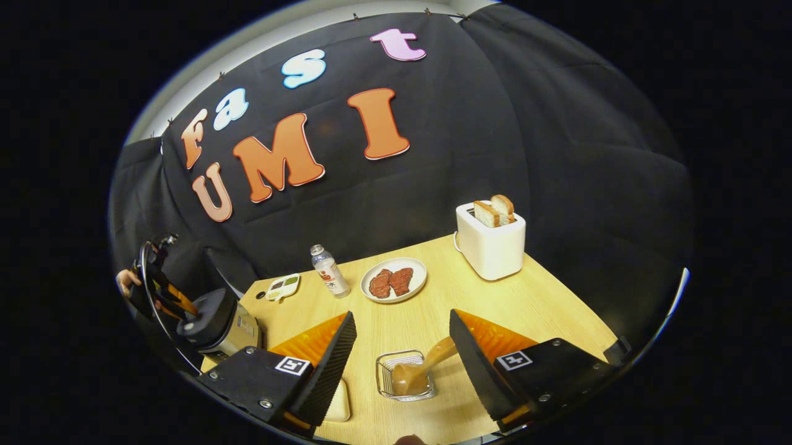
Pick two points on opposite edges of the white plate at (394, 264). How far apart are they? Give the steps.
Physical size ≈ 20.6 cm
Opposite edges: (362, 291), (426, 270)
Size in pixels = sqrt((426 - 362)^2 + (291 - 270)^2) = 67 px
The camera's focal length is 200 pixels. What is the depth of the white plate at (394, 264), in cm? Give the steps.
Depth = focal length * physical size / size in pixels = 200 * 20.6 / 67 = 61.5 cm
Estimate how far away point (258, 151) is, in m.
0.605
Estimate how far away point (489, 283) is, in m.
0.465
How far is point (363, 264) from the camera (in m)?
0.760
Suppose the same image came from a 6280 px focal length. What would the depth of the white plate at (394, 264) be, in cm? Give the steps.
Depth = focal length * physical size / size in pixels = 6280 * 20.6 / 67 = 1930.9 cm
